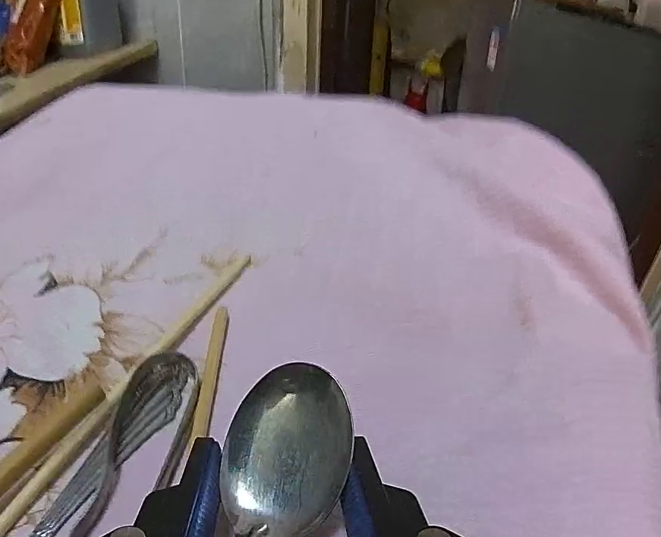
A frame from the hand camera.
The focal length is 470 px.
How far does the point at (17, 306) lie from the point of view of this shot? 6.8 inches.
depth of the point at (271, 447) 4.2 inches.
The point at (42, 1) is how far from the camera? 20.5 inches.
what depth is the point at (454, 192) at 10.2 inches.
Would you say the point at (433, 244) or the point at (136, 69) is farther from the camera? The point at (136, 69).
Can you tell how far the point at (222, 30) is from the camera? 25.5 inches.
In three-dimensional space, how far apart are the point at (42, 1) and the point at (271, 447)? 29.1 inches.
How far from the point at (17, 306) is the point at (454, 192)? 9.2 inches.
